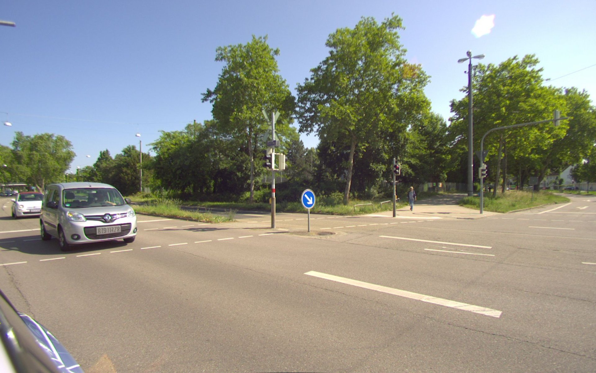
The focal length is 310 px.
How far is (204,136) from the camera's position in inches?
1305

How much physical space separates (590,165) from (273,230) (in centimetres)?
7287

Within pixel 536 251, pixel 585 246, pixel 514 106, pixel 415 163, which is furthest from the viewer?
pixel 415 163

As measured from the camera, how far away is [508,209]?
21074mm

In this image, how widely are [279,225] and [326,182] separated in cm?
2262

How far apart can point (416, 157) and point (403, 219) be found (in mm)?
23280

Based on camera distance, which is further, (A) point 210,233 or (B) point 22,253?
(A) point 210,233

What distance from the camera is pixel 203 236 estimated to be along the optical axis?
397 inches

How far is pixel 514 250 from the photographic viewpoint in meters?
7.22

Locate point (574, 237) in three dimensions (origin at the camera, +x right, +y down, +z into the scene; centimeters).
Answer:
(814, 146, 897)

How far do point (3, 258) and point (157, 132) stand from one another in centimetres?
3256

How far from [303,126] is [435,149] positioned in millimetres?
22600

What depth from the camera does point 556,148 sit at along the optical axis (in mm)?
48589

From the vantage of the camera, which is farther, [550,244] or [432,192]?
[432,192]

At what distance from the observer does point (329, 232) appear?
10.6 m

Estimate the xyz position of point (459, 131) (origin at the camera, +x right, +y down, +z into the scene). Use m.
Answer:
(15.56, -4.86, 29.04)

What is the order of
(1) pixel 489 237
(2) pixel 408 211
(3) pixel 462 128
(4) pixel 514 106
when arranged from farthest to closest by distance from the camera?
(3) pixel 462 128 > (4) pixel 514 106 > (2) pixel 408 211 > (1) pixel 489 237

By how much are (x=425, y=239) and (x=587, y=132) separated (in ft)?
179

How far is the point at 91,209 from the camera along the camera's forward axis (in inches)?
340

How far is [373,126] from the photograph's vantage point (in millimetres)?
25247

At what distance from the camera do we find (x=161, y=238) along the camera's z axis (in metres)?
9.71

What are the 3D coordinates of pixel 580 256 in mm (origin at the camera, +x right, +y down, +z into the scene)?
(5982, 1439, 6441)

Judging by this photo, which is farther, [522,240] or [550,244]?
[522,240]
